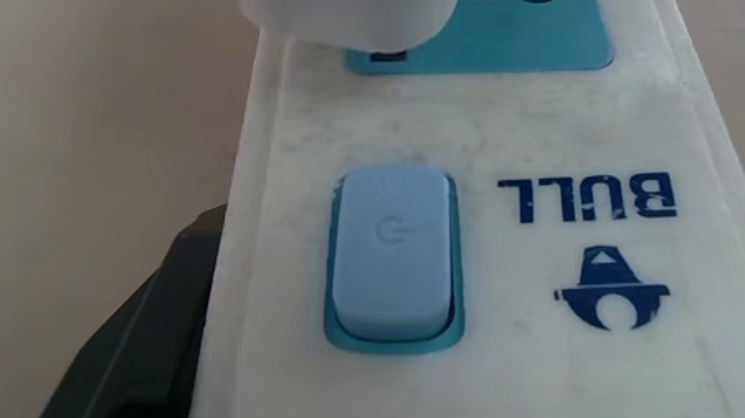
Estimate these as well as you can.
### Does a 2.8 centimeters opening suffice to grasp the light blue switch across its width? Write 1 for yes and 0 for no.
1

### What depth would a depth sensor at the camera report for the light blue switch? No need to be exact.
Approx. 6 centimeters

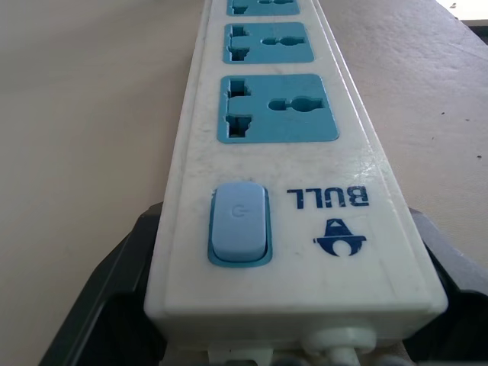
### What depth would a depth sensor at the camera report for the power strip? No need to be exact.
Approx. 6 centimeters

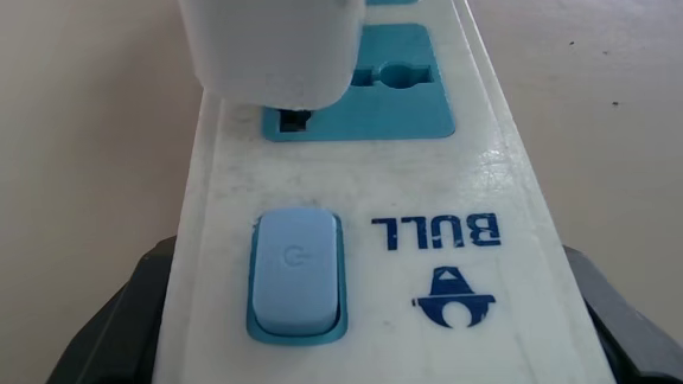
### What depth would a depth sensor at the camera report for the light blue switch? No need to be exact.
Approx. 6 centimeters

